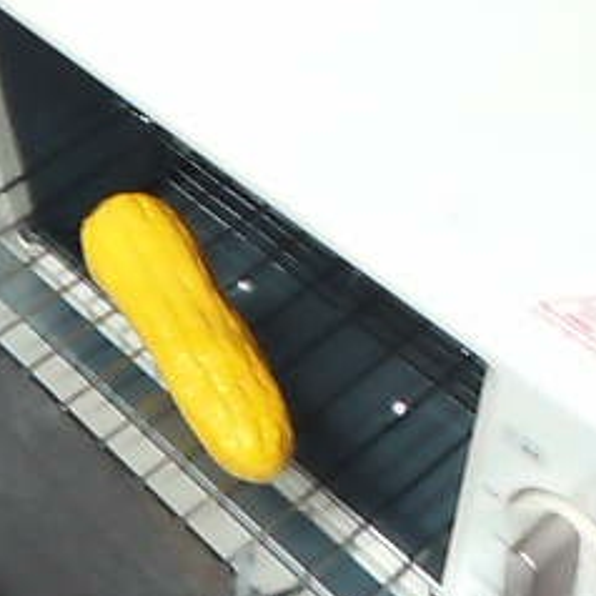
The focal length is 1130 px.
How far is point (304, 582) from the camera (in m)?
0.461
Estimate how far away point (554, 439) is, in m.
0.272
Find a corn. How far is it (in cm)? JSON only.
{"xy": [184, 331], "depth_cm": 39.7}
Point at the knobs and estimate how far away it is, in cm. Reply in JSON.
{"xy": [539, 554], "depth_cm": 27.9}
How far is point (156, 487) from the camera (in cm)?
49.2
